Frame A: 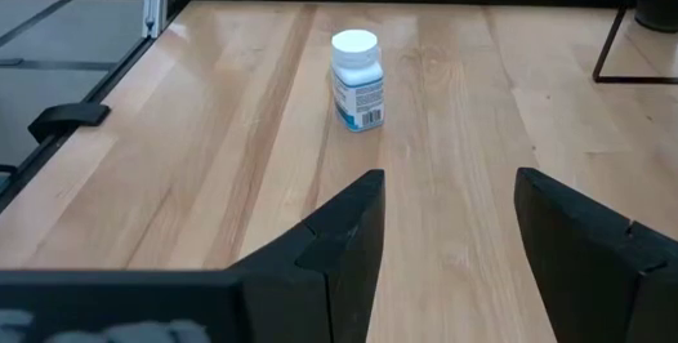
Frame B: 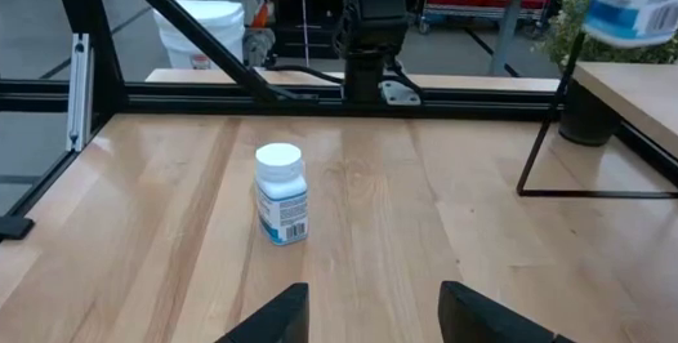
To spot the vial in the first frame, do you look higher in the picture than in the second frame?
yes

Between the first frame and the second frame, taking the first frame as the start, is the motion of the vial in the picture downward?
yes

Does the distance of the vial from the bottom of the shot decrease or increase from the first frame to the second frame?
decrease

